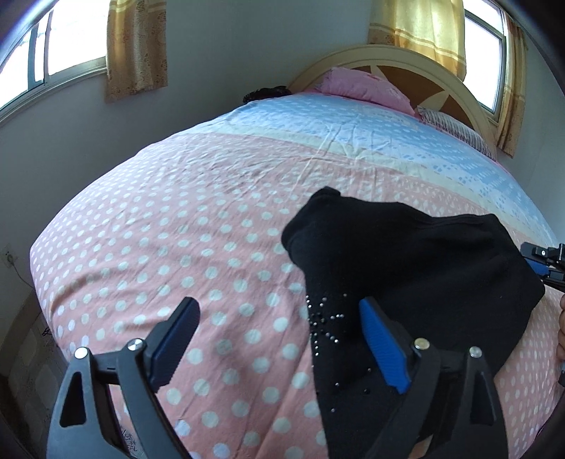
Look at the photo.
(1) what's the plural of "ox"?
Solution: oxen
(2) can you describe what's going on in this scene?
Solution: this is a bedroom seen from a gripper's camera, with a big bed covered in a patterned bedspread. black gripper fingers are in the foreground, and a piece of black clothing is being held up over the bed. there are pillows at the far end and windows with curtains on both sides.
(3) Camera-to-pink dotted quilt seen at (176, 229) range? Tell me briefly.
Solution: Depth: 18.3 centimetres.
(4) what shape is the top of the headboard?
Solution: it's a rounded arch.
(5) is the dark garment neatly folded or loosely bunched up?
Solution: loosely bunched up
